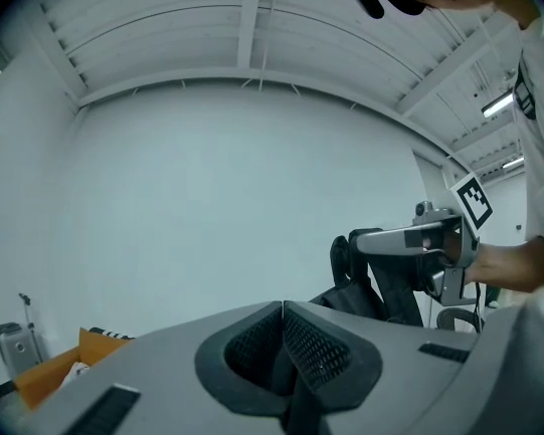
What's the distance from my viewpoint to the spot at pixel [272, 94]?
1.41 m, roughly.
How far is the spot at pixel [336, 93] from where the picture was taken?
Close to 1.40 m.
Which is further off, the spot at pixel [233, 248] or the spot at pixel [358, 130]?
The spot at pixel [358, 130], it's more distant.
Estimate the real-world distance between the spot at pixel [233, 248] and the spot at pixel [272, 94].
Approximately 1.60 m.
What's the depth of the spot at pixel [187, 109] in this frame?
Its depth is about 1.21 m.
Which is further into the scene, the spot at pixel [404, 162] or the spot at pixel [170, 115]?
Looks like the spot at pixel [404, 162].
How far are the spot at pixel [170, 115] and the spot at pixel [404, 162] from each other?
I'd say 2.72 m.
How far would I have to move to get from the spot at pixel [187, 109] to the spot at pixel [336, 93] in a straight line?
About 1.58 m apart.
